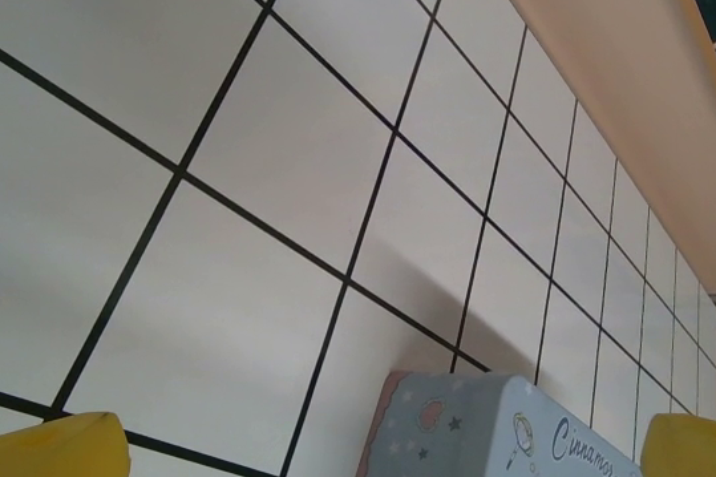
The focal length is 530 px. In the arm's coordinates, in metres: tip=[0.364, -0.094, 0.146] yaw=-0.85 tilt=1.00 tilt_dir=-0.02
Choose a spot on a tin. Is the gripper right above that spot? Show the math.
Tin: pixel (513, 469)
Where the gripper would land: (105, 397)
Offset right in the picture ≈ 0.142 m
Offset up in the picture ≈ -0.033 m
Picture right, in the arm's axes = (cos(yaw), sin(yaw)) = (cos(-0.85), sin(-0.85)) = (0.660, -0.751)
Picture up, in the arm's axes = (-sin(yaw), cos(yaw)) = (0.751, 0.660)
Move = offset right · picture right + offset up · picture up = 0.142 · (0.660, -0.751) + (-0.033) · (0.751, 0.660) = (0.069, -0.128) m
Target = tip + move = (0.364, -0.094) + (0.069, -0.128) = (0.433, -0.222) m
Length of the move = √(0.069² + (-0.128)²) = 0.145 m
Lined up (within 0.02 m)? 0.145 ≥ 0.02, so no
